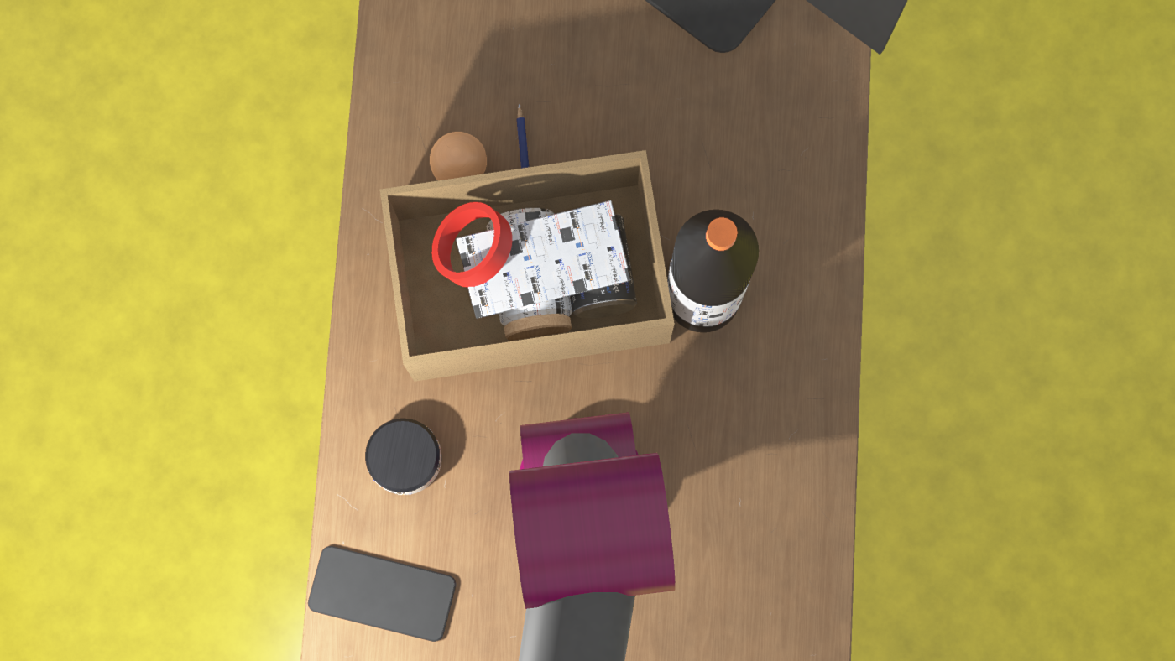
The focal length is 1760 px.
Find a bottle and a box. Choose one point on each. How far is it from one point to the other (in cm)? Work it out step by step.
Bottle: pixel (711, 269), depth: about 179.3 cm
Box: pixel (549, 259), depth: about 195.4 cm
Difference across the image: about 17.0 cm
Depth difference = 195.4 - 179.3 = 16.1 cm
Distance = sqrt(difference across the image^2 + depth difference^2) = sqrt(17.0^2 + 16.1^2) = 23.4 cm
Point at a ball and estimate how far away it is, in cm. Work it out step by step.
Pixel: (457, 156)
Edges: (430, 158), (485, 150)
Apparent size = sqrt((485 - 430)^2 + (158 - 150)^2) = 56 px
Physical size: about 6.4 cm
Distance from the camera = focal length * physical size / apparent size = 1760 * 6.4 / 56 = 201.1 cm
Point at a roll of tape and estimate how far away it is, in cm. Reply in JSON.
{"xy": [452, 231], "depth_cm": 197.7}
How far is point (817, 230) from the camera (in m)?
2.070
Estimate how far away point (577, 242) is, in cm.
195.5
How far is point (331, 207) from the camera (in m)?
2.995
